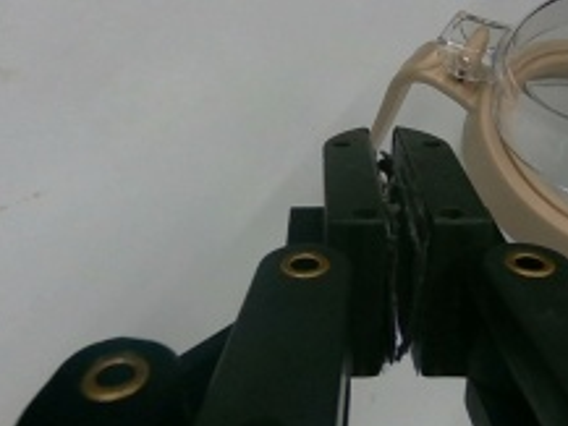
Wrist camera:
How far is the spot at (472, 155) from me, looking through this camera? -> I'd say 158 mm.
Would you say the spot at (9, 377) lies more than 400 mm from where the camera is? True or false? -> False
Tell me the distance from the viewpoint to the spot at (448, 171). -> About 97 mm from the camera.
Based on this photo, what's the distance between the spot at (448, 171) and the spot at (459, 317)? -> That's roughly 26 mm.
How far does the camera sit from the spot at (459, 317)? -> It's roughly 85 mm from the lens.
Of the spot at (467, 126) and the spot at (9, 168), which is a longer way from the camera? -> The spot at (9, 168) is farther.
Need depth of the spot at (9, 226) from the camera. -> Estimated at 233 mm.
